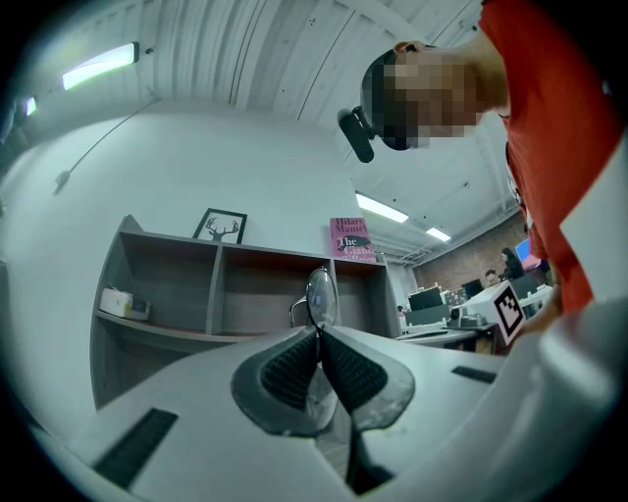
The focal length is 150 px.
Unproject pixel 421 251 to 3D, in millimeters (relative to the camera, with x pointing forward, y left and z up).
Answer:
(3825, -3118, -24)

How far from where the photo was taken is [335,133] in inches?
56.21

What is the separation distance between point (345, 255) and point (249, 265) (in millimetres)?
356

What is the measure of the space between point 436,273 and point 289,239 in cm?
513.6

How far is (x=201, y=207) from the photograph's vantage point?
1.555 feet

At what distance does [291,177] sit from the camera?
2.509ft

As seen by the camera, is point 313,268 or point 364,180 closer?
point 313,268

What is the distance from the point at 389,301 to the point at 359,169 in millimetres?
1903

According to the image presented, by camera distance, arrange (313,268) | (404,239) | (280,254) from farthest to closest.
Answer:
(404,239)
(313,268)
(280,254)

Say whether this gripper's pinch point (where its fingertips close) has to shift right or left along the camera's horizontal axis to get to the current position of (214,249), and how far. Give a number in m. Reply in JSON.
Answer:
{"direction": "left", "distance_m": 0.268}

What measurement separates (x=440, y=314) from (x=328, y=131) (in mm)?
2728

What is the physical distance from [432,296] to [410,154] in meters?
2.004

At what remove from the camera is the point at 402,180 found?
77.13 inches

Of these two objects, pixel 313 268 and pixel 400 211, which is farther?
pixel 400 211

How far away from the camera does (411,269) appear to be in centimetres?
469.2

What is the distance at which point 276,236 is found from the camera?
0.561 meters

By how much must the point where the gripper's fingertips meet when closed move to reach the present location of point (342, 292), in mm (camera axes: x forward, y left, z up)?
(460, -101, -114)

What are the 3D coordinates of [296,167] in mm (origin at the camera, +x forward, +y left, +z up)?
(830, 115, 512)

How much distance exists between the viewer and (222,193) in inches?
21.20

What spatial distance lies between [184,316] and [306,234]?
20.33 inches

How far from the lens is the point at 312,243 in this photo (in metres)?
0.620

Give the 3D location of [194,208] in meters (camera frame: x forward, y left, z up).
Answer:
(0.460, 0.459, 0.161)

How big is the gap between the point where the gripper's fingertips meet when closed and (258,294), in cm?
38.9

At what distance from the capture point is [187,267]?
0.362m

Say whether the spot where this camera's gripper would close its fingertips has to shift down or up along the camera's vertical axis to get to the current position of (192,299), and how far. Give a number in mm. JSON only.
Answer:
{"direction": "down", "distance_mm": 85}

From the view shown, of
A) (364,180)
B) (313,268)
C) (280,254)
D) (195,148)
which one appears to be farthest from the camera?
(364,180)

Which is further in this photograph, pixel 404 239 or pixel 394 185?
pixel 404 239
